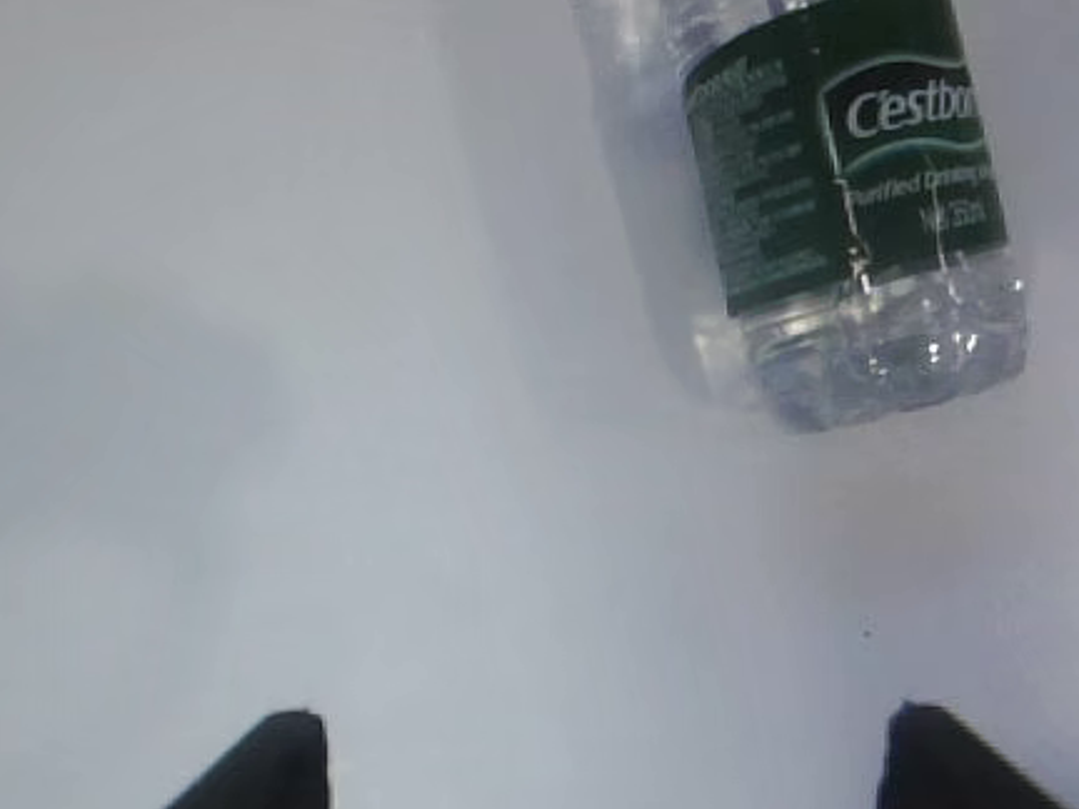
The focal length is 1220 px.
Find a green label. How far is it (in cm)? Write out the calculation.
Position in the image: (837, 133)
Edge pixels: (702, 176), (977, 113)
Size in pixels = sqrt((977 - 702)^2 + (176 - 113)^2) = 282 px
Physical size: about 5.6 cm
Depth = focal length * physical size / size in pixels = 1220 * 5.6 / 282 = 24.2 cm
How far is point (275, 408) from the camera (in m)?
0.304
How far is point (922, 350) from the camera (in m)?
0.247
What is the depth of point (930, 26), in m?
0.245
